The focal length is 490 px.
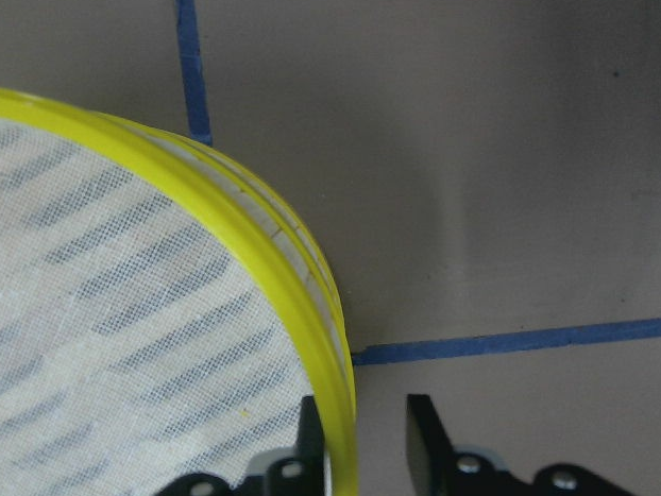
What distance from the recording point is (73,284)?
0.513ft

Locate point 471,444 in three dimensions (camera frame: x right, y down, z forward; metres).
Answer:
(0.074, 0.103, 0.259)

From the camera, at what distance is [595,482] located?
0.340 ft

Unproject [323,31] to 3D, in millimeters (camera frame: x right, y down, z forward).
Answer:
(-3, -101, 229)

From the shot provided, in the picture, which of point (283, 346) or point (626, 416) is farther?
point (626, 416)

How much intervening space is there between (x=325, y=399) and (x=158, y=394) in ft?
0.22

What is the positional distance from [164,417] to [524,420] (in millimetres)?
184

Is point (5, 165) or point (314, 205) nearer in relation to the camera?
point (5, 165)

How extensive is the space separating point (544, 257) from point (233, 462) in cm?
17.3

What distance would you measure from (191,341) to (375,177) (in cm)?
12.2

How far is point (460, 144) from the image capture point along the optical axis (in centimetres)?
23.6

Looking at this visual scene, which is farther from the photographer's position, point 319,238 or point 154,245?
point 319,238

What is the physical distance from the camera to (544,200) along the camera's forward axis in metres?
0.24

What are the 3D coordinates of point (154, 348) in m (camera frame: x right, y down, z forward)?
(-0.057, 0.033, 0.160)

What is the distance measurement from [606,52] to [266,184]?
0.560ft

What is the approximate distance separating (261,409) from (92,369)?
5.7cm

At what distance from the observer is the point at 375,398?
25.5 centimetres

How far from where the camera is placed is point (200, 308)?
0.16m

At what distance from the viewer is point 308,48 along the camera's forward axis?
0.23 m

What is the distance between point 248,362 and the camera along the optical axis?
160 mm

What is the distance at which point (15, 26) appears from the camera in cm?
23.0
